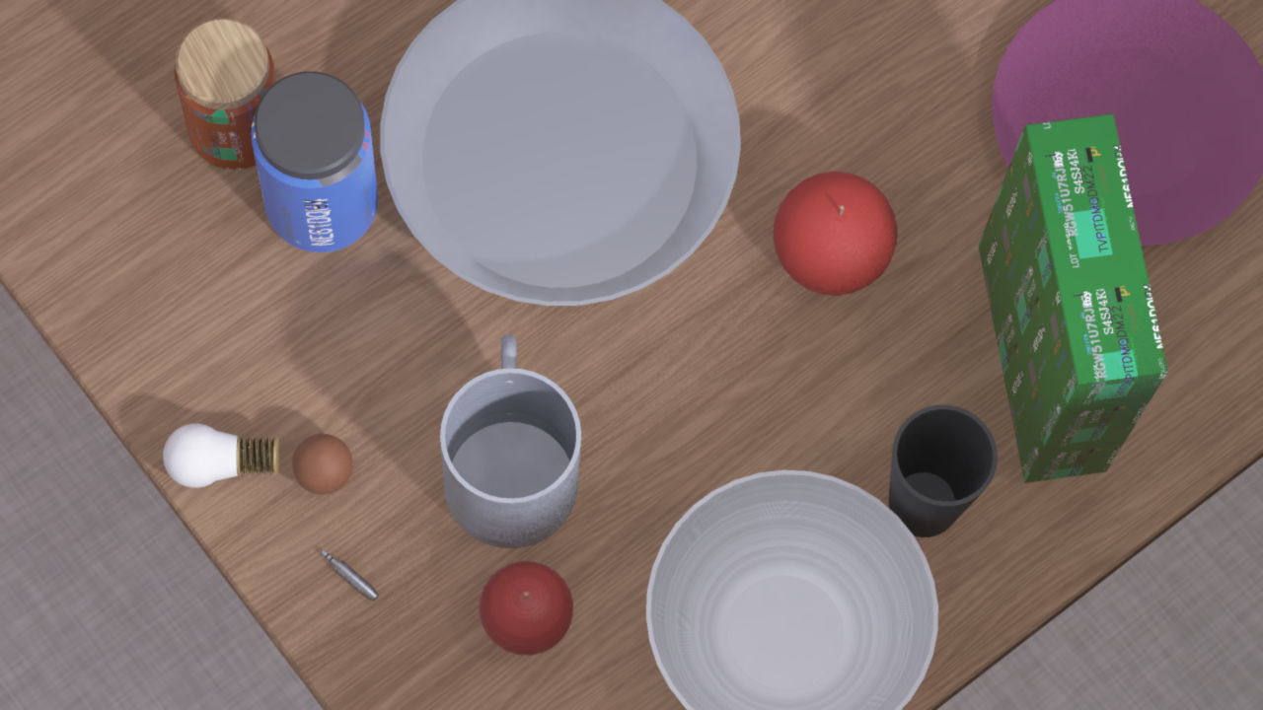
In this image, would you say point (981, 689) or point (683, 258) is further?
point (981, 689)

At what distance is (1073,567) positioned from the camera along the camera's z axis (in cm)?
214.8

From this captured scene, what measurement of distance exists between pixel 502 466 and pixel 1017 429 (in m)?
0.340

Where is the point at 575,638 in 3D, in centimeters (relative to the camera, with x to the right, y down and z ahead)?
(-3.6, 18.3, 212.2)

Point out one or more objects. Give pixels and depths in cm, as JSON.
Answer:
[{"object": "jar", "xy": [315, 162], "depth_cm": 206.3}, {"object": "box", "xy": [1071, 299], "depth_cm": 197.5}]

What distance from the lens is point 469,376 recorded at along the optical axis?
2175mm

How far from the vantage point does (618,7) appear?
2229 mm

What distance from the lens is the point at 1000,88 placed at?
2232 mm

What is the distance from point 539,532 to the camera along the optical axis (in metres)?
2.116

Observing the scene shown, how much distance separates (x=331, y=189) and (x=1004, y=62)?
47.9cm

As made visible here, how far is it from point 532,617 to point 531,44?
41.7 centimetres

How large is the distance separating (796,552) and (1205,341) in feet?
1.036

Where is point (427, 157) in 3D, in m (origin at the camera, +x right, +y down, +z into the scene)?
(-0.138, -0.134, 2.218)

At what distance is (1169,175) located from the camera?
223.2cm

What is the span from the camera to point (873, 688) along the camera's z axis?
209.5cm

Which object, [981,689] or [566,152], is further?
[981,689]

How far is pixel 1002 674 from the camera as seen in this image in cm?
288.1
